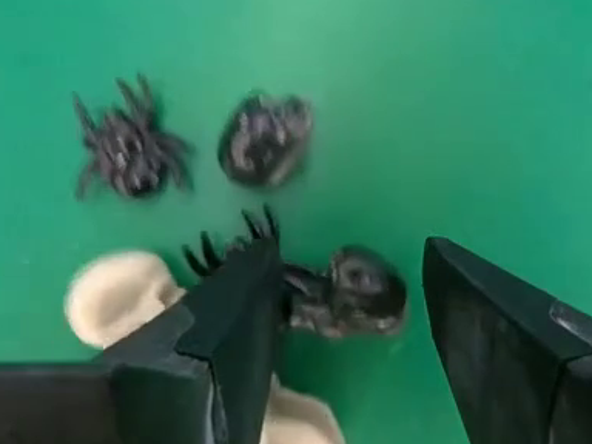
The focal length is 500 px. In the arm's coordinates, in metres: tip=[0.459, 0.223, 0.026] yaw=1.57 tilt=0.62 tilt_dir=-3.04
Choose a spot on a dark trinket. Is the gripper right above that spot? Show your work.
Dark trinket: at (346, 290)
Going straight down, the gripper lands at: (351, 261)
Gap right in the picture ~ -0.002 m
Gap up in the picture ~ -0.006 m
Picture right, in the arm's axes = (cos(yaw), sin(yaw)) = (cos(1.57), sin(1.57)) = (0.001, 1.000)
Picture up, in the arm's axes = (-sin(yaw), cos(yaw)) = (-1.000, 0.001)
Move = gap right * picture right + gap up * picture up = -0.002 * (0.001, 1.000) + (-0.006) * (-1.000, 0.001) = (0.006, -0.002) m
New position = tip + move = (0.459, 0.223) + (0.006, -0.002) = (0.465, 0.221) m
Distance to move = sqrt(0.006**2 + (-0.002)**2) = 0.006 m
Lined up (within 0.02 m)? 0.006 < 0.02, so yes
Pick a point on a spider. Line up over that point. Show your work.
Spider: at (128, 147)
Going straight down, the gripper lands at: (351, 261)
Gap right in the picture ~ -0.048 m
Gap up in the picture ~ 0.024 m
Picture right, in the arm's axes = (cos(yaw), sin(yaw)) = (cos(1.57), sin(1.57)) = (0.001, 1.000)
Picture up, in the arm's axes = (-sin(yaw), cos(yaw)) = (-1.000, 0.001)
Move = gap right * picture right + gap up * picture up = -0.048 * (0.001, 1.000) + 0.024 * (-1.000, 0.001) = (-0.024, -0.048) m
New position = tip + move = (0.459, 0.223) + (-0.024, -0.048) = (0.435, 0.175) m
Distance to move = sqrt((-0.024)**2 + (-0.048)**2) = 0.054 m
Lined up to begin with (within 0.02 m)? 0.054 >= 0.02, so no
